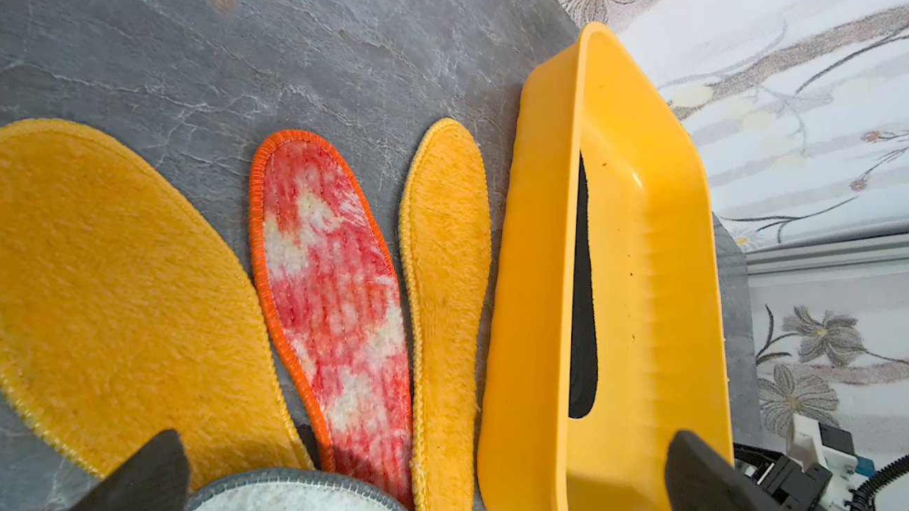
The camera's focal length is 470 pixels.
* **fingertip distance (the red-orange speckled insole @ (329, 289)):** 6 inches
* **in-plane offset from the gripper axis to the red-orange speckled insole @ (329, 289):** left 2 inches; down 2 inches
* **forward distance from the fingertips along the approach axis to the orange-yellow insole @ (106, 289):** 3 inches
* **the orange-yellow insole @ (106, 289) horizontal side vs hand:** left
